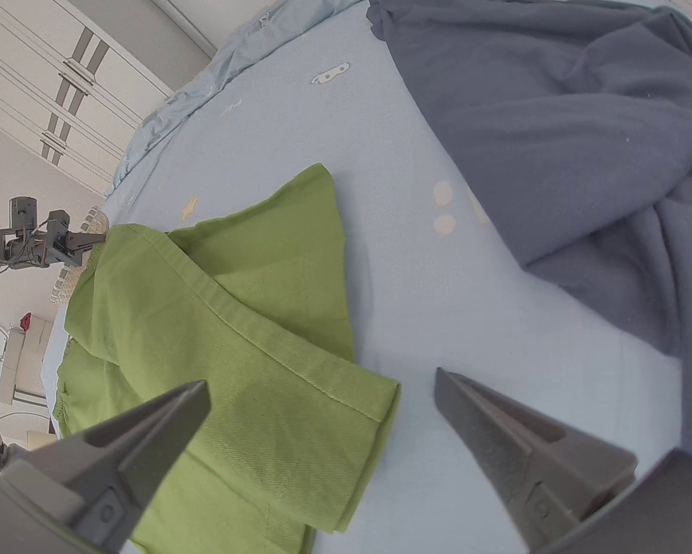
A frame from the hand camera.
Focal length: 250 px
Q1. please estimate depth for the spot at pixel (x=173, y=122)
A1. 0.602 meters

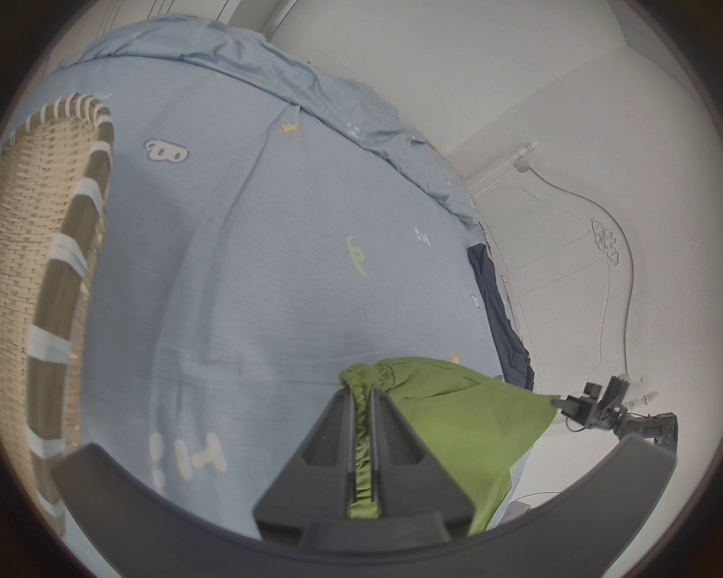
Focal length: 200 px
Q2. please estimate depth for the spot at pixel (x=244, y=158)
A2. 0.168 meters

